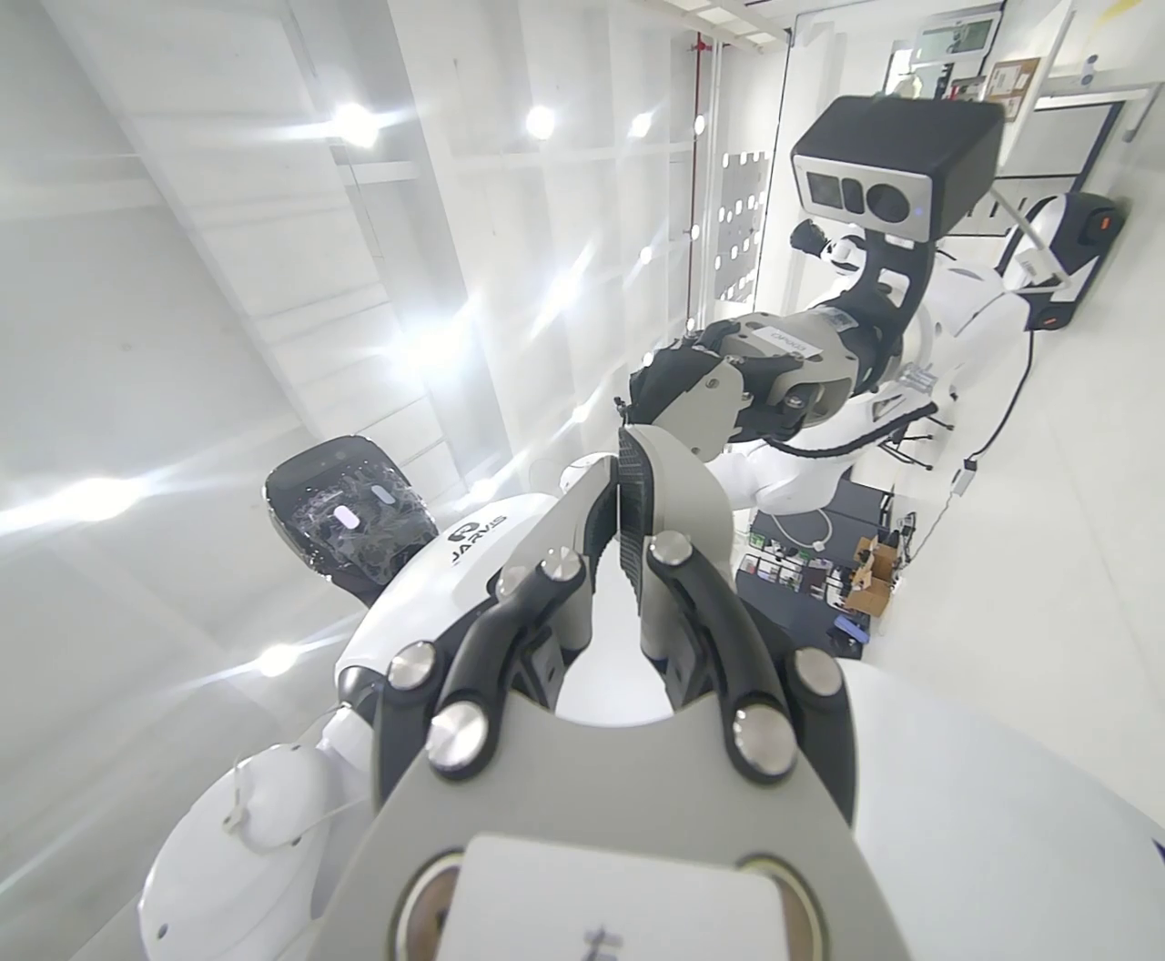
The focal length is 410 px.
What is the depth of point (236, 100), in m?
2.975
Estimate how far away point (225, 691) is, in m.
3.523
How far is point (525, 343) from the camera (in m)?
5.133
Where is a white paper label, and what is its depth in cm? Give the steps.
Pixel: (774, 335)
Edge pixels: (757, 328), (813, 356)
Apparent size = sqrt((813 - 757)^2 + (356 - 328)^2) = 63 px
True size ≈ 3.6 cm
Depth = focal length * true size / apparent size = 410 * 3.6 / 63 = 23.4 cm
